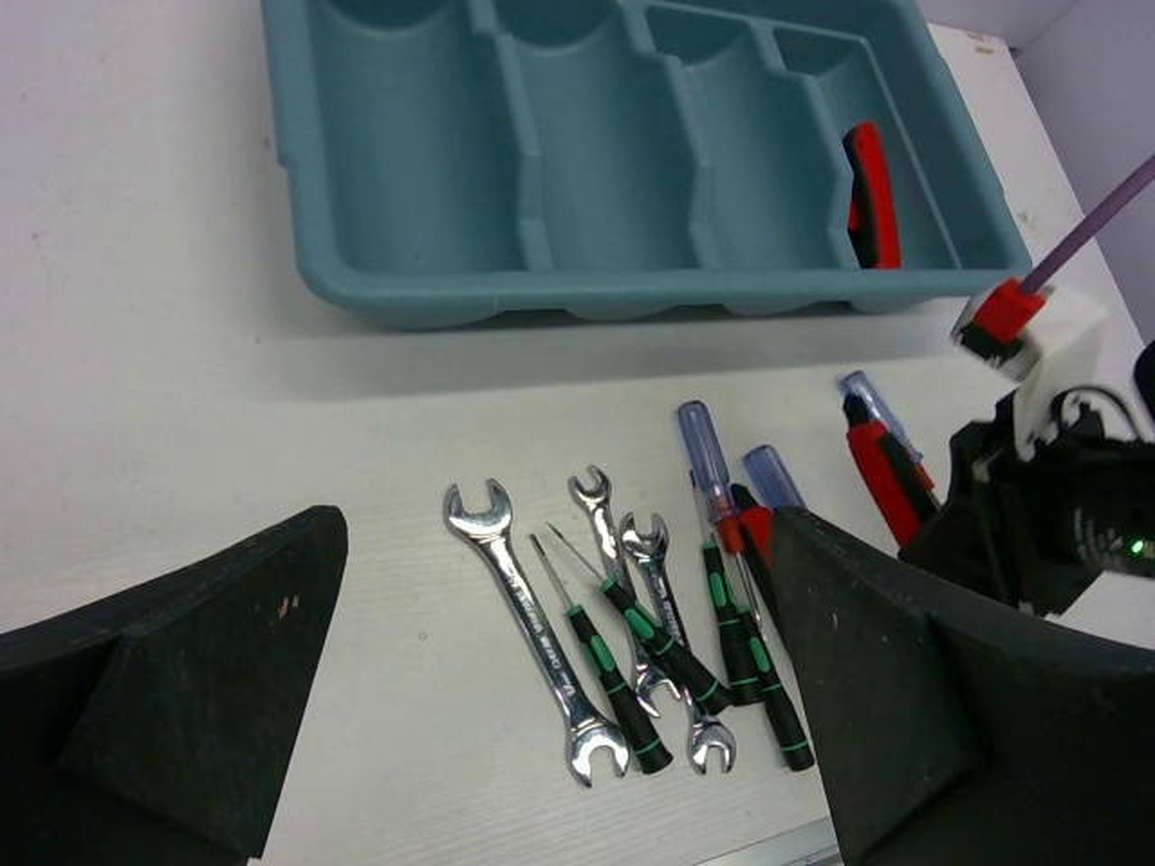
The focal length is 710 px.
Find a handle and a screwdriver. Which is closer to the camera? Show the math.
Handle: pixel (731, 635), depth ≈ 42.0 cm
Screwdriver: pixel (639, 731), depth ≈ 37.9 cm
Depths: 37.9 < 42.0
Closer: screwdriver
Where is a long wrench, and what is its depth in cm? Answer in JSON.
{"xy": [488, 531], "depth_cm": 39.6}
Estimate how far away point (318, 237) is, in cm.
33.0
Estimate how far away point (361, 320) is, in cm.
41.6
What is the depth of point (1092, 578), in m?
0.327
